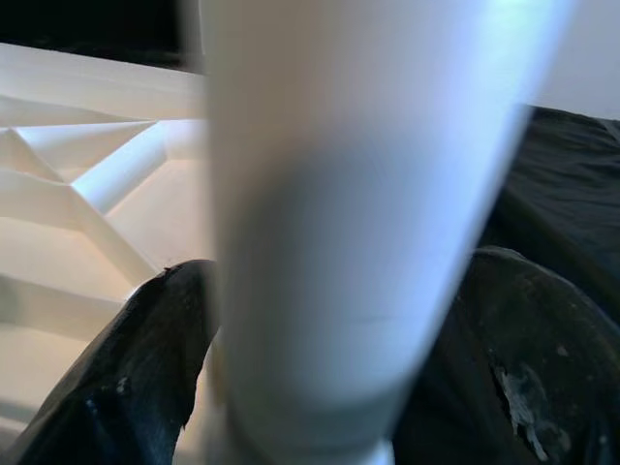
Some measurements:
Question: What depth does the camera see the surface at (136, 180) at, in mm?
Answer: 215 mm

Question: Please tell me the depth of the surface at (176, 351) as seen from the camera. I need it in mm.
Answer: 69 mm

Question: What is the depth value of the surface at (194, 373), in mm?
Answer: 73 mm

